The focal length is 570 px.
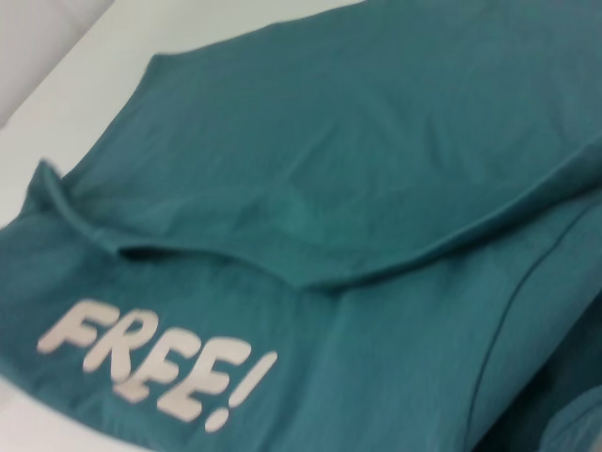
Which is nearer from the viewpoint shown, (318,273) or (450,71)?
(318,273)

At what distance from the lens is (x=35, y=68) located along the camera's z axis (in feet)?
2.940

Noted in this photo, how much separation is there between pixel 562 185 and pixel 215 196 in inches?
9.73

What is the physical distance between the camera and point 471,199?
0.317m

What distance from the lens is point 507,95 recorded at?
357 mm

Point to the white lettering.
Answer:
(155, 358)

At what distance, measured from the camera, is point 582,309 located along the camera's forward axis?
24.5cm

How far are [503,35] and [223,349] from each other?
0.283 m

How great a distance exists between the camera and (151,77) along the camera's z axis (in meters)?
0.662

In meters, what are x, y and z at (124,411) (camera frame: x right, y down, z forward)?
(-0.105, 0.106, 0.333)

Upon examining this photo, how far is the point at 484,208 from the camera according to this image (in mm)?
309

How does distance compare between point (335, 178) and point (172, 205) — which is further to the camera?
point (172, 205)

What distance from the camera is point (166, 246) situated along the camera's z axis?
419mm

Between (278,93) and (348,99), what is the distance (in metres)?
0.083

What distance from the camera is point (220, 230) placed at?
408 mm

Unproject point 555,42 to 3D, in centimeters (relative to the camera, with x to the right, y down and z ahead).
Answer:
(15.9, -11.8, 36.7)

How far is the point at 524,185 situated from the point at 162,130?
0.371 m

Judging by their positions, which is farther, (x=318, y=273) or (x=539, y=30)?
(x=539, y=30)
